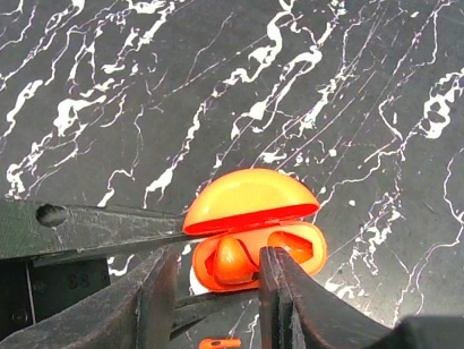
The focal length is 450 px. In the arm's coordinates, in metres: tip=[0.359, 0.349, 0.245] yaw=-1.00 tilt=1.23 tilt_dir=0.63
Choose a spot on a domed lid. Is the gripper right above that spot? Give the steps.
Domed lid: pixel (251, 197)
Going straight down, the gripper lands at: (219, 258)
Offset right in the image ≈ 0.012 m
Offset up in the image ≈ 0.017 m
Image right, in the arm's axes = (cos(yaw), sin(yaw)) = (cos(-1.00), sin(-1.00)) = (0.540, -0.841)
Image up, in the arm's axes = (-sin(yaw), cos(yaw)) = (0.841, 0.540)
Move = offset right × image right + offset up × image up = 0.012 × (0.540, -0.841) + 0.017 × (0.841, 0.540) = (0.021, -0.001) m
New position = tip + move = (0.359, 0.349) + (0.021, -0.001) = (0.380, 0.348) m
Distance to move = √(0.021² + (-0.001)²) = 0.021 m
Lined up (within 0.02 m)? 0.021 ≥ 0.02, so no
